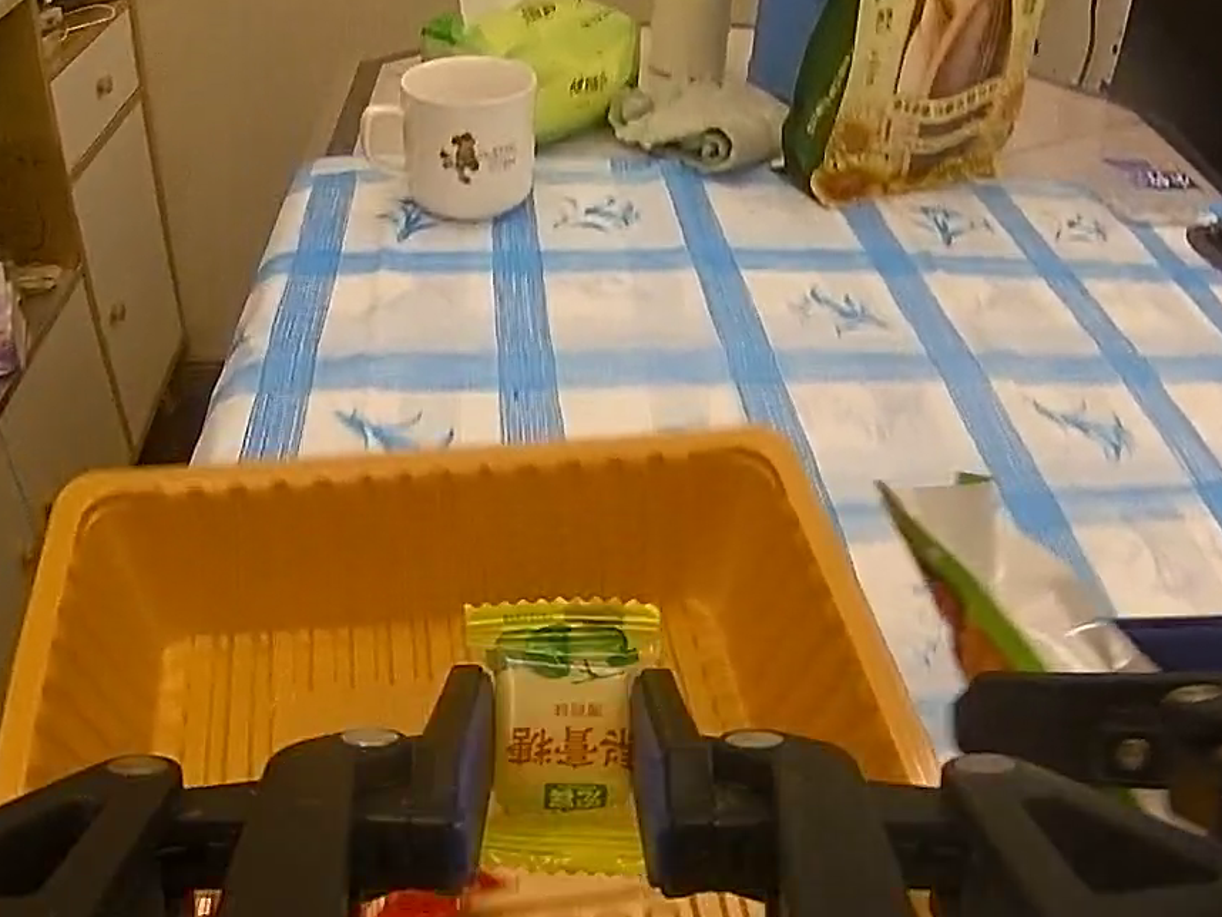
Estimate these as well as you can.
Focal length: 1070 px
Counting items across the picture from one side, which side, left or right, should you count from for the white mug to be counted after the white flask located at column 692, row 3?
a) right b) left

a

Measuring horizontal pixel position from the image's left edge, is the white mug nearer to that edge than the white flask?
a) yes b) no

a

